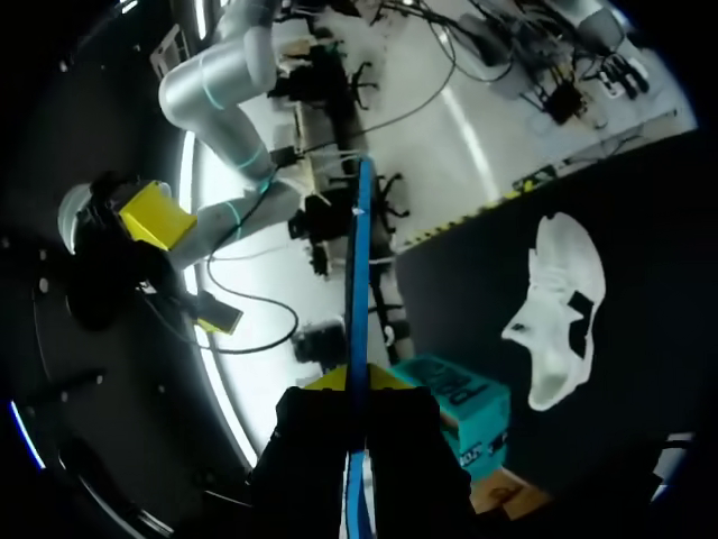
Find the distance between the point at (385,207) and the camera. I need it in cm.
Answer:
237.5 centimeters
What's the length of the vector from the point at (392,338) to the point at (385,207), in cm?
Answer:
142.7 centimeters
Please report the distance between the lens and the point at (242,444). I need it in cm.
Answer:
224.1 centimeters
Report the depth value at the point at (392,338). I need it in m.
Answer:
2.571 meters
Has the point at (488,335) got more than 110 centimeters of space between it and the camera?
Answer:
no
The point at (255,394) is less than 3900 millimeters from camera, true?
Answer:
yes
